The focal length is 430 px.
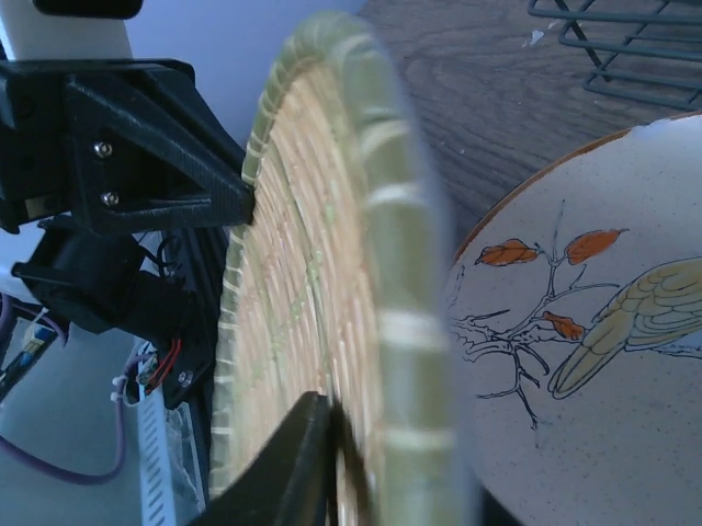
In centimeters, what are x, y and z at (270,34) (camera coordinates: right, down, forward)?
(-11.8, -34.5, 64.0)

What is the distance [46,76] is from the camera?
0.498 ft

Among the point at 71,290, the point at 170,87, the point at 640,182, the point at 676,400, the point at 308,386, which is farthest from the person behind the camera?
the point at 71,290

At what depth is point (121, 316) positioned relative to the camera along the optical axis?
1.281ft

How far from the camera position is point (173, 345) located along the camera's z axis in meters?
0.428

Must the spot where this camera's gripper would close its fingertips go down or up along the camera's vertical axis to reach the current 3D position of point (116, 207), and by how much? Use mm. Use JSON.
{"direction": "up", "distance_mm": 58}

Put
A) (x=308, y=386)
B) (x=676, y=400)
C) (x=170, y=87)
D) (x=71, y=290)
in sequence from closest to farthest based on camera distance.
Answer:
(x=308, y=386), (x=676, y=400), (x=170, y=87), (x=71, y=290)

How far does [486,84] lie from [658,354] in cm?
25.7

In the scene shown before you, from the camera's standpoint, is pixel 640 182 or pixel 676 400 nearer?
pixel 676 400

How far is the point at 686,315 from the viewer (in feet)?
0.555

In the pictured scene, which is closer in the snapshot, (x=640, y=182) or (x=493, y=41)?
(x=640, y=182)

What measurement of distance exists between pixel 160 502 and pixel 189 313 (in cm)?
17.2

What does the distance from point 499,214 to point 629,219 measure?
60 millimetres

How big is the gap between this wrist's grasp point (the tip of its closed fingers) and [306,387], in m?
0.037

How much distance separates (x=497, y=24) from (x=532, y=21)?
3.7 centimetres

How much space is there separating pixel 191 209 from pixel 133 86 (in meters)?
0.063

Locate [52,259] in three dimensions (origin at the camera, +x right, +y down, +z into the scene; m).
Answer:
(-0.245, -0.003, 0.349)

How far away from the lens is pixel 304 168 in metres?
0.118

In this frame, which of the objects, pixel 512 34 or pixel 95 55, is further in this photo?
pixel 512 34

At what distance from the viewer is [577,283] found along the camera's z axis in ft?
0.667

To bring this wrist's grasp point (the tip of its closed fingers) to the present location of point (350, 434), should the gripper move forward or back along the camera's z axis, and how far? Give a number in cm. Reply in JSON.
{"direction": "back", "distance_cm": 1.8}

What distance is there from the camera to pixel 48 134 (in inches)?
6.48

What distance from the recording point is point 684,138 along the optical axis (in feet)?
0.634

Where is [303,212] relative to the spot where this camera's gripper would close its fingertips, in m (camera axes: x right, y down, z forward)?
(-0.015, -0.049, 0.026)

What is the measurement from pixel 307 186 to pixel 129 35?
0.609 metres

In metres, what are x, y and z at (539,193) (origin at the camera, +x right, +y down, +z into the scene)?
(0.101, -0.037, 0.227)

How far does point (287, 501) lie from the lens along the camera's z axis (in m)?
0.054
